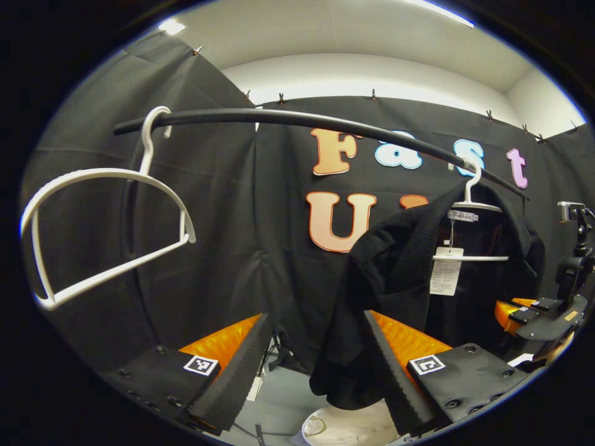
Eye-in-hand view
I want to know how far the black rail @ (x=292, y=118) is from the camera. Round it.

approximately 8 inches

How far is it from the surface at (x=327, y=250) over to the surface at (x=338, y=279)? Round it.

approximately 7 inches

From the camera, how far is the surface at (x=219, y=190)? Round it.

approximately 33 inches

camera distance: the surface at (x=410, y=358) less than the surface at (x=327, y=250)? Return a boolean.

true

Measured from the camera, is the surface at (x=331, y=256) farther than the surface at (x=225, y=322)? Return a boolean.

true

Is the surface at (x=150, y=228) nearer the camera than the surface at (x=338, y=279) is? Return a boolean.

true

Could you tell me how far apart the black rail @ (x=292, y=118) and the surface at (x=150, y=228) really are? Round it.

approximately 22 inches

